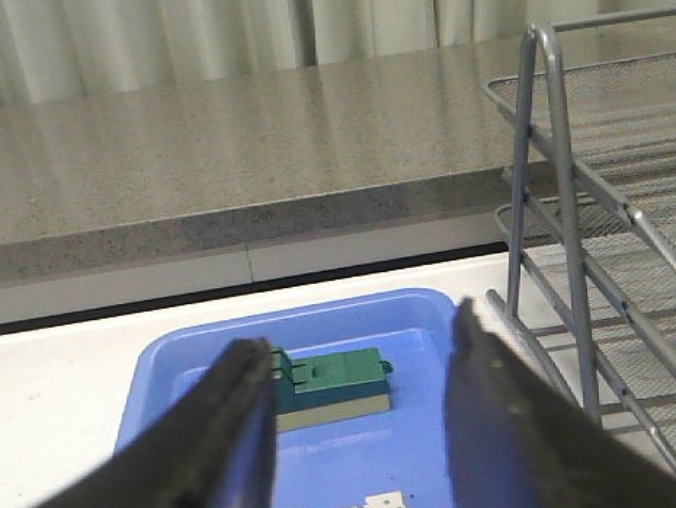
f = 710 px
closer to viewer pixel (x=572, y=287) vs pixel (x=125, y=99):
pixel (x=572, y=287)
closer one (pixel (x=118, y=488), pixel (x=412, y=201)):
pixel (x=118, y=488)
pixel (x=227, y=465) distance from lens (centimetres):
8.9
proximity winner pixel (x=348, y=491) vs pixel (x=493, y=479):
pixel (x=493, y=479)
